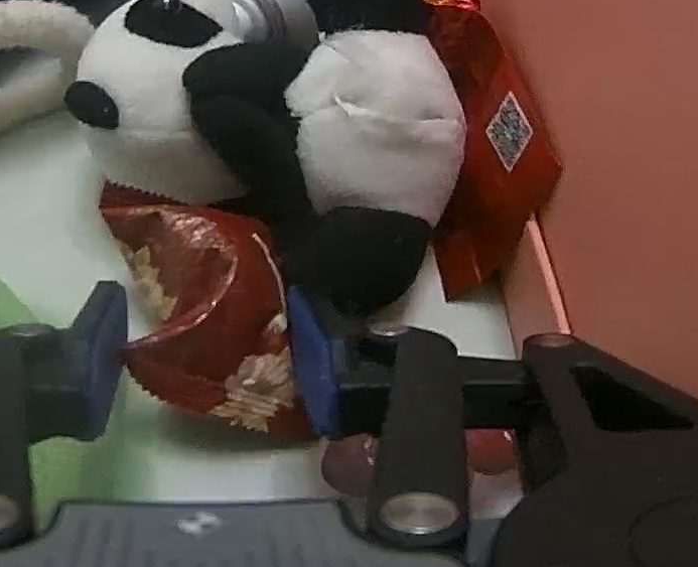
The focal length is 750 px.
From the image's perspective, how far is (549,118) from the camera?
170 mm

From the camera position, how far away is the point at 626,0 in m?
0.13

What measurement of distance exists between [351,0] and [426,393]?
5.15 inches

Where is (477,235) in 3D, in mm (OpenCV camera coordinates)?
(34, -12, 197)

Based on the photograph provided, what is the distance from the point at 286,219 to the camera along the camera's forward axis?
0.634ft

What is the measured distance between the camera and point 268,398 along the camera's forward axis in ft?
0.49

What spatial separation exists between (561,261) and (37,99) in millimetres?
163

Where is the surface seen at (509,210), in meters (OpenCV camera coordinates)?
(0.040, -0.017, 0.184)

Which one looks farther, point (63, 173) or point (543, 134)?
point (63, 173)

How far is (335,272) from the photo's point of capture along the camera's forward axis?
0.606ft

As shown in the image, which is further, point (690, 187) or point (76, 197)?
point (76, 197)

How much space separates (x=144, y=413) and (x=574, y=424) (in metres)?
0.12

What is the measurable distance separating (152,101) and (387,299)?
0.08 m

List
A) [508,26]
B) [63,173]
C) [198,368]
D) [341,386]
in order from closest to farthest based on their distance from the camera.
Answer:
1. [341,386]
2. [198,368]
3. [508,26]
4. [63,173]

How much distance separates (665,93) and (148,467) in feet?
0.43

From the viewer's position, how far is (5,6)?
0.613 ft

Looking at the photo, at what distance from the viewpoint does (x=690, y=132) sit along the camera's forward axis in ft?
0.37

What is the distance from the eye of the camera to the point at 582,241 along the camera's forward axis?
0.16 metres

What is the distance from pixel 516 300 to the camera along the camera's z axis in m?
0.19

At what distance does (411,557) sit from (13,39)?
190 mm

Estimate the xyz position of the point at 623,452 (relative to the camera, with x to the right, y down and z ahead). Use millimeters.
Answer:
(28, 18, 71)

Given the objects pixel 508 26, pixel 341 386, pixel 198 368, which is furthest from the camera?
pixel 508 26

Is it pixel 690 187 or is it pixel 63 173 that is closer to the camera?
pixel 690 187
